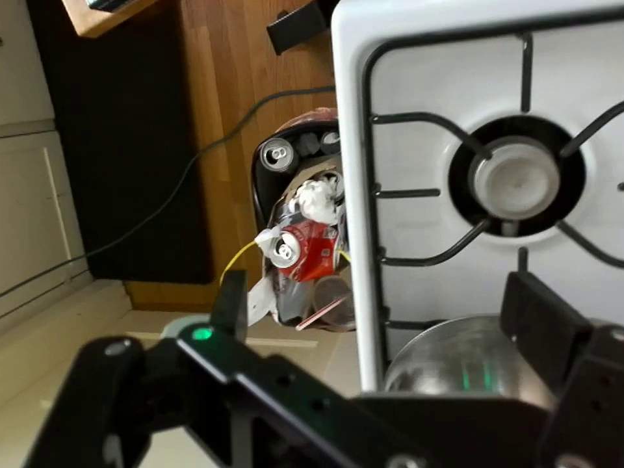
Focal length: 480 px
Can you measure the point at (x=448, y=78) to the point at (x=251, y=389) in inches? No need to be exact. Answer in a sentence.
A string stretched from the point at (x=448, y=78) to the point at (x=251, y=389) would measure 13 inches.
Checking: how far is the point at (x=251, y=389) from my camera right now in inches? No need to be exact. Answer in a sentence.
The point at (x=251, y=389) has a depth from the camera of 3 inches.
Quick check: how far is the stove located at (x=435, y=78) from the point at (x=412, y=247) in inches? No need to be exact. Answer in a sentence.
The estimated distance from the point at (x=412, y=247) to the stove located at (x=435, y=78) is 6 inches.
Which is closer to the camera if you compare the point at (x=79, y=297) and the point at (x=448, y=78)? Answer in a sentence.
In the comparison between the point at (x=79, y=297) and the point at (x=448, y=78), the closer to the camera is the point at (x=448, y=78).
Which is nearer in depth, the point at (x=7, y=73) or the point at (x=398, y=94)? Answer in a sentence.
Of the two, the point at (x=7, y=73) and the point at (x=398, y=94), the one nearest the camera is the point at (x=398, y=94).
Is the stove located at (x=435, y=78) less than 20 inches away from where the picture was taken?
Yep
